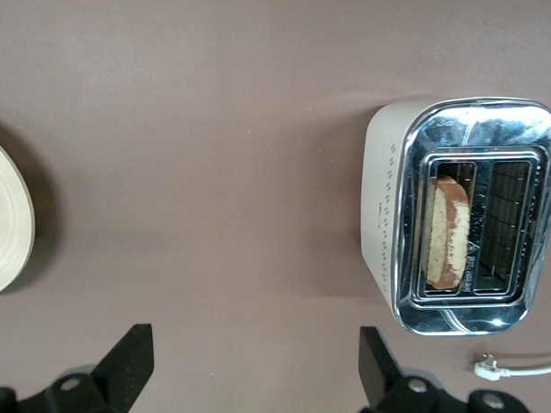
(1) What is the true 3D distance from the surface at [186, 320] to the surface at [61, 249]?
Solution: 9 inches
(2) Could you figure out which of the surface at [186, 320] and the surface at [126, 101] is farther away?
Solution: the surface at [186, 320]
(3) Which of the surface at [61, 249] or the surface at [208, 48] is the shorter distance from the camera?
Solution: the surface at [208, 48]
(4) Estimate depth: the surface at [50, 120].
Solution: 19 inches
